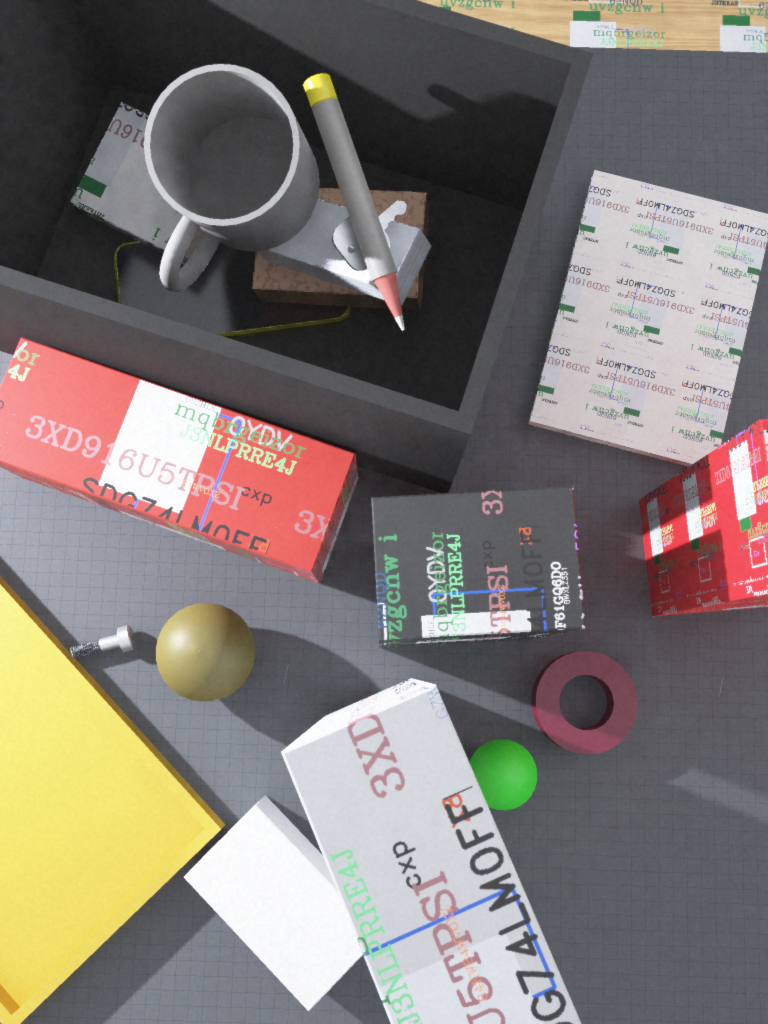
Say the depth of the bolt near <107, 643>. Answer in inches.
Answer: Roughly 24.7 in.
Check whether the distance from the camera to the box near <476, 566> exceeds 35 in. Reply YES or NO.
Answer: NO
Tell me if the mug near <227, 166> is nearer to the camera than 40 in. Reply YES or NO.
Answer: YES
Of the spot at pixel <391, 142> and the spot at pixel <741, 26>, which has the smaller depth?
Answer: The spot at pixel <391, 142> sits closer.
What's the depth of the spot at pixel <86, 422> in this frame, in inches?
Answer: It's about 22.9 in away.
